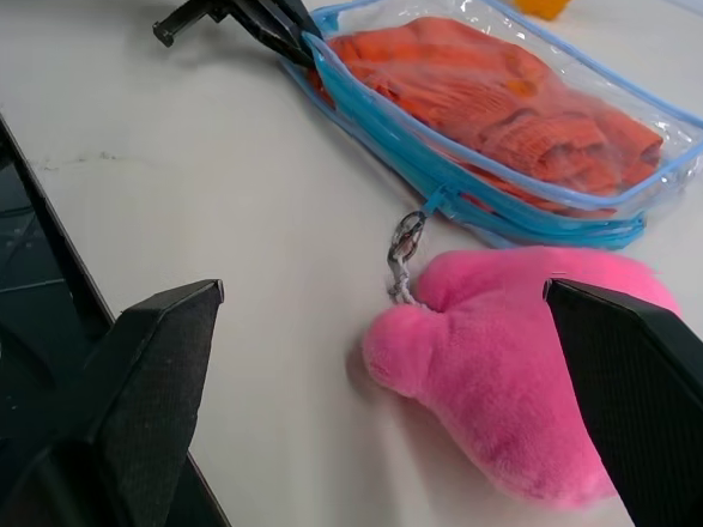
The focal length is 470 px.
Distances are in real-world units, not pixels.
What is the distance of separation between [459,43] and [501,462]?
28.1cm

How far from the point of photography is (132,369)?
6.2 centimetres

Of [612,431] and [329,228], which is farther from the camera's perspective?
[329,228]

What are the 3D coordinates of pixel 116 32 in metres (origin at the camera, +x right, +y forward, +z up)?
(-0.166, 0.326, 0.163)

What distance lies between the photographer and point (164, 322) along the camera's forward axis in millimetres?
72

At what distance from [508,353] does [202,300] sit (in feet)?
0.308

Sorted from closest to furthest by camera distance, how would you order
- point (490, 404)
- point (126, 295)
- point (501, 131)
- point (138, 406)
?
point (138, 406) < point (490, 404) < point (126, 295) < point (501, 131)

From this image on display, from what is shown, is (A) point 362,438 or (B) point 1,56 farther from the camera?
(B) point 1,56

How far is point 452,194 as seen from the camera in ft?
0.779

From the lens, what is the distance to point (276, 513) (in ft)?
0.482

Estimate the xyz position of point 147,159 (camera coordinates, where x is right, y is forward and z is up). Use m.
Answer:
(-0.107, 0.245, 0.055)

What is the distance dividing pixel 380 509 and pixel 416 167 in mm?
163

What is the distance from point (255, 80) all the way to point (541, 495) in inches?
11.27

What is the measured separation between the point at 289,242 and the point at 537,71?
0.678ft

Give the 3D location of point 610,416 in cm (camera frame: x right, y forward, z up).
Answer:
(4.3, 7.9, -2.5)

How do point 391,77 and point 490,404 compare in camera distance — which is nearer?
point 490,404

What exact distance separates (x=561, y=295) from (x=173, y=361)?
0.075 metres

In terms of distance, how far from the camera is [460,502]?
6.06 inches

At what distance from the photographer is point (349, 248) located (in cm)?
22.6

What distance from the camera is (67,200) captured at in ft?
0.710

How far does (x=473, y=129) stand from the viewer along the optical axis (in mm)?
259

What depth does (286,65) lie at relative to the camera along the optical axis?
12.41 inches

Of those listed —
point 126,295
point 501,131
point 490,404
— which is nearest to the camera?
point 490,404
